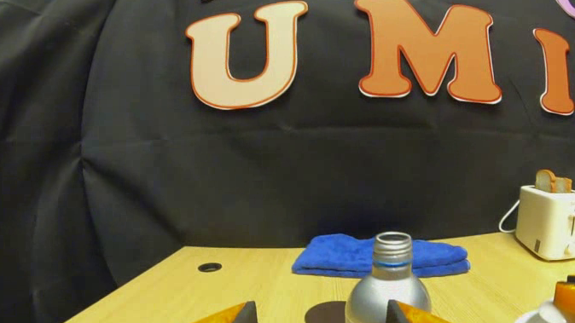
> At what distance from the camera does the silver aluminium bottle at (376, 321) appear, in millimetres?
roughly 127 mm
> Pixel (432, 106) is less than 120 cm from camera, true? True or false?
true
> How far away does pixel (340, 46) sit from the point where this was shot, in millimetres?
roughly 506 mm
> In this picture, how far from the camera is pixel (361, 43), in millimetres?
roughly 498 mm
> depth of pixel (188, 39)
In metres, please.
roughly 0.577 m
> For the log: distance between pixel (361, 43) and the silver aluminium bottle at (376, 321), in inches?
roughly 21.4 in
